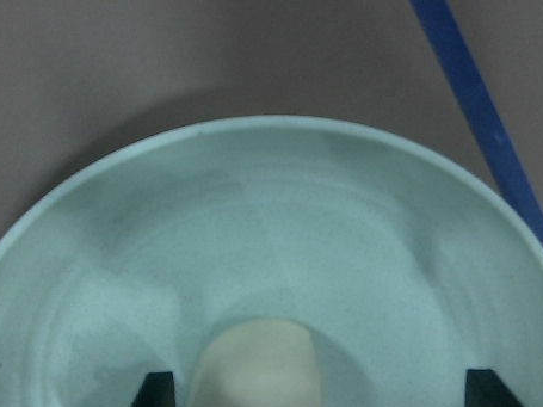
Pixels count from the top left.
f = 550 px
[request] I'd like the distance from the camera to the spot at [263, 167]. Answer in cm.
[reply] 16.8 cm.
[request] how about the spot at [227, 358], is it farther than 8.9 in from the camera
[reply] Nope.
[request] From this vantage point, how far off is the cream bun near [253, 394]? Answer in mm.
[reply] 156 mm.
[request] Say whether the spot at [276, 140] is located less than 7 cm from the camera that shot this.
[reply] Nope.
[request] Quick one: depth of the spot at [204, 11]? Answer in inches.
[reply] 6.4 in.
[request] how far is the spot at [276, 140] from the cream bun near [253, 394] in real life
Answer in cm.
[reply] 7.2 cm.
